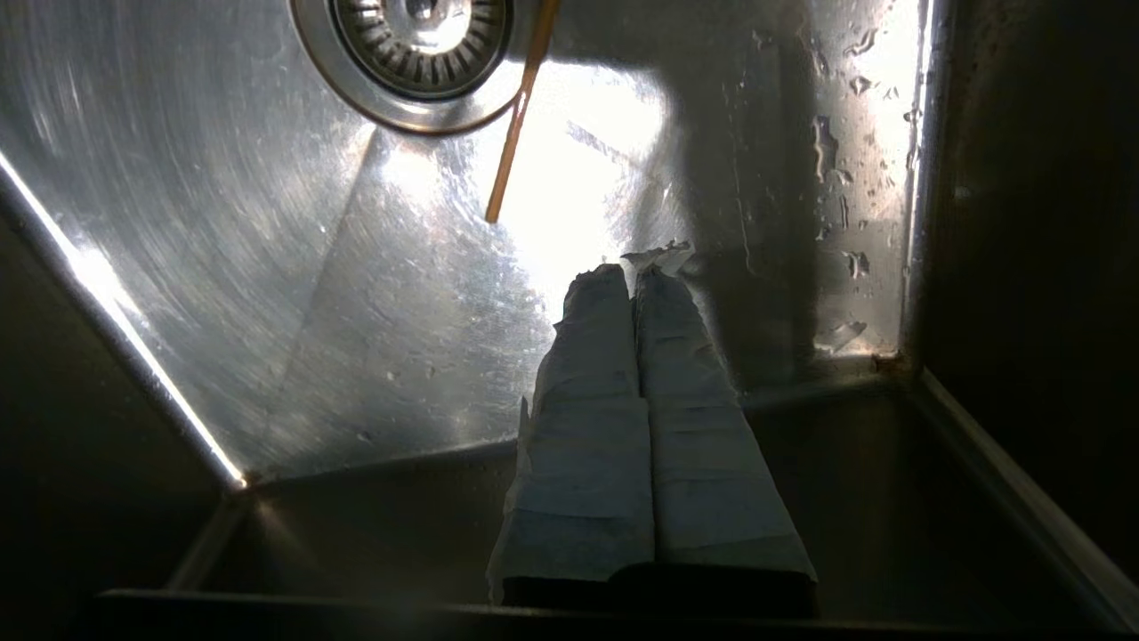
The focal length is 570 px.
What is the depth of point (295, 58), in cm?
28.3
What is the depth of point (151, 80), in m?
0.289
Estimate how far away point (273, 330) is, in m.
0.348
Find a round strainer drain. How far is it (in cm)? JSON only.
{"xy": [421, 59], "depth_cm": 28.7}
